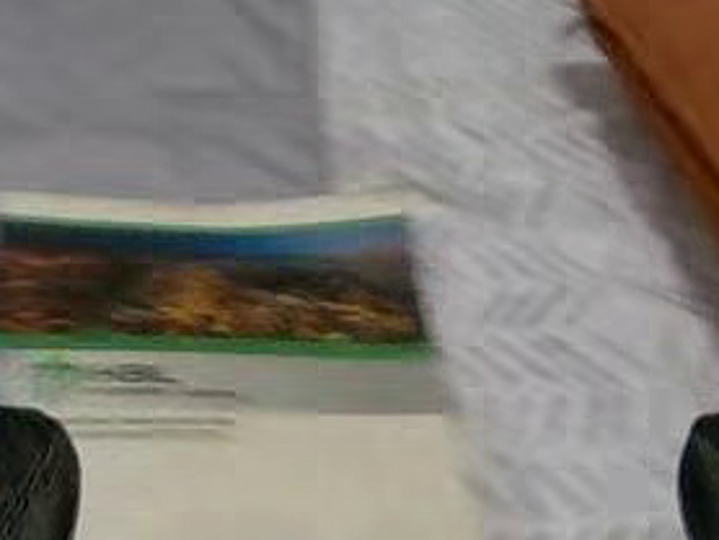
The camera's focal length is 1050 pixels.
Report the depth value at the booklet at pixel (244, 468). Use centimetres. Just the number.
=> 39.3
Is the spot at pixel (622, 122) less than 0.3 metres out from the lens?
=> No
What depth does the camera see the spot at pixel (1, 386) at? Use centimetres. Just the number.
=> 40.7
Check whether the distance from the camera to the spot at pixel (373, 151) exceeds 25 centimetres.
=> Yes
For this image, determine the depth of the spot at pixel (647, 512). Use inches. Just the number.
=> 15.7
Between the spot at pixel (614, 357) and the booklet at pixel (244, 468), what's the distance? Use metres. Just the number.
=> 0.179
